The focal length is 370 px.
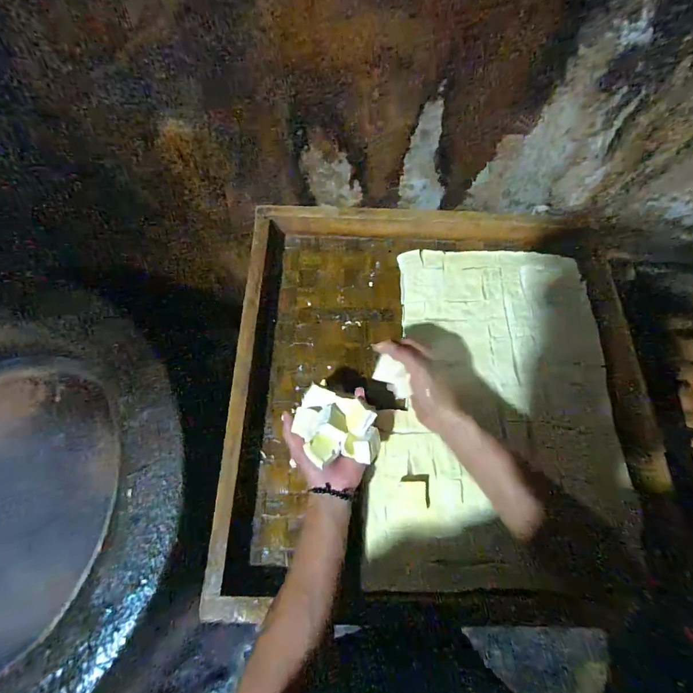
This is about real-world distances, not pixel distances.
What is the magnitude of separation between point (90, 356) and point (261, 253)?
31.0cm

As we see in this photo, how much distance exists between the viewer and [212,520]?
470 millimetres

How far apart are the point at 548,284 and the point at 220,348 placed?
21.50 inches

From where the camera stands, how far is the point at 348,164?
898 millimetres

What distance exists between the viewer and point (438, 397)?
43.5 centimetres

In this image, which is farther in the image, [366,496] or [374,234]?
[374,234]

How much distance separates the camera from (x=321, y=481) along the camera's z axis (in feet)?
1.51

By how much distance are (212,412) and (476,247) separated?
20.94 inches

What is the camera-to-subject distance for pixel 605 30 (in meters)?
0.64

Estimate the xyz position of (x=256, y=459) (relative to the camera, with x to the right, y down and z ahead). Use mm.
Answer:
(-128, 160, 531)

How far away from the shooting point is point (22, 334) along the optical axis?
283mm

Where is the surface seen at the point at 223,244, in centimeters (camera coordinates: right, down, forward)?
(-17.7, -14.7, 53.6)

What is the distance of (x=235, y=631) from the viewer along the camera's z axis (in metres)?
0.41

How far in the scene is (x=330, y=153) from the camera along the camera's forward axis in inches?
33.99

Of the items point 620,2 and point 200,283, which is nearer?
point 200,283

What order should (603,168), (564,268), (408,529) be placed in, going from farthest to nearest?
(603,168)
(564,268)
(408,529)

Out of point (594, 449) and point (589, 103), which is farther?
point (589, 103)

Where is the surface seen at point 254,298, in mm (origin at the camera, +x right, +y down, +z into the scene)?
(-140, -74, 571)

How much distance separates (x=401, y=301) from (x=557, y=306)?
0.27 m

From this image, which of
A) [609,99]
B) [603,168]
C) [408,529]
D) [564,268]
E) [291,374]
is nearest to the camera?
[408,529]

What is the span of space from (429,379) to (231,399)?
274mm

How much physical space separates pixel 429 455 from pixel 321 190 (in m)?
0.69

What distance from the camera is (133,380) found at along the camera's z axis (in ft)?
1.30
